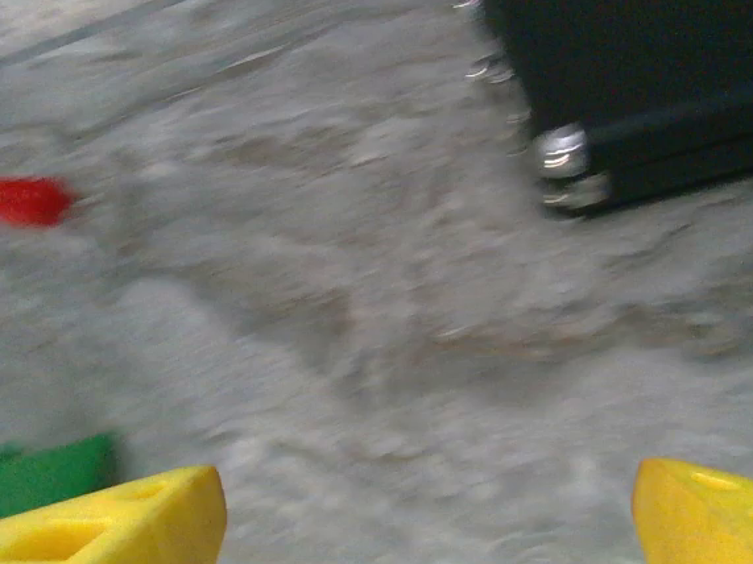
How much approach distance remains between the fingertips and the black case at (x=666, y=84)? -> Around 0.166 meters to go.
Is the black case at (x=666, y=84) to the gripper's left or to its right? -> Right, as far as I can tell.
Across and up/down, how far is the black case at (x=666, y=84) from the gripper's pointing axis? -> It's 0.104 meters right and 0.059 meters up in the gripper's frame.
